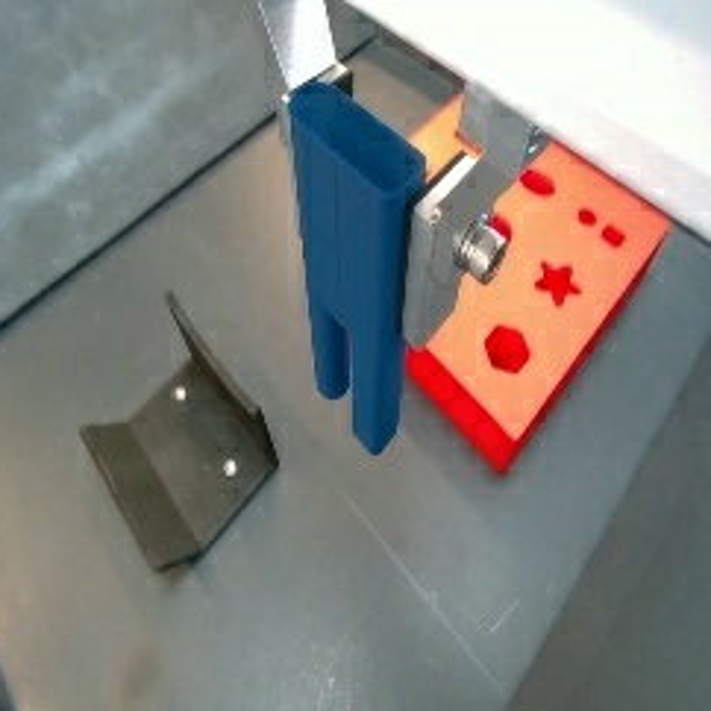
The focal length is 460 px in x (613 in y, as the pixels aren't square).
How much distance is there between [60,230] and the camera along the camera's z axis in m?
0.47

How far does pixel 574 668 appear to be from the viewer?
28.4 centimetres

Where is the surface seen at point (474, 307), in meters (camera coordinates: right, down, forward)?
(0.097, -0.030, 0.376)

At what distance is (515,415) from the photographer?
1.096ft

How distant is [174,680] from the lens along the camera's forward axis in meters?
0.32

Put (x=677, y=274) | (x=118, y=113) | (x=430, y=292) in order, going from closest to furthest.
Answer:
(x=430, y=292), (x=677, y=274), (x=118, y=113)

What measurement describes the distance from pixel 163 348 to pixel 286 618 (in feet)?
0.74

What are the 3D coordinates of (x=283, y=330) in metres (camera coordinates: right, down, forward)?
(-0.069, -0.018, 0.439)

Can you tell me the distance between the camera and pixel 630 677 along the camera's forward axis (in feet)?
0.86

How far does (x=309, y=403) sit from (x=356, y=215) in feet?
0.97

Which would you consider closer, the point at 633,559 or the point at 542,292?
the point at 633,559

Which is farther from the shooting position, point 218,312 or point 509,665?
point 218,312

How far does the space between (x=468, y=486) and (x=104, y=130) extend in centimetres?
46.5

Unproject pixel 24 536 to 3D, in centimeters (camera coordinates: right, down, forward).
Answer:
(-26.8, 11.0, 36.5)

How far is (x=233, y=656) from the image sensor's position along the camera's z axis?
1.054 feet

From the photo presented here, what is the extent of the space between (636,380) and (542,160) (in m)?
0.18

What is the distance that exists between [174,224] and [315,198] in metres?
0.43

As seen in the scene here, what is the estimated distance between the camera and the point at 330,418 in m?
0.40

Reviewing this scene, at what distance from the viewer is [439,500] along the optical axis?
36.2cm

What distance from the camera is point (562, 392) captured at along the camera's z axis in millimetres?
389

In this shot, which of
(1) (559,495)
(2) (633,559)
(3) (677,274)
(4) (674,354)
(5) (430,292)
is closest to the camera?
(5) (430,292)

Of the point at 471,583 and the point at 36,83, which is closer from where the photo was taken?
the point at 471,583

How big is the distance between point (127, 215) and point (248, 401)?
283 millimetres
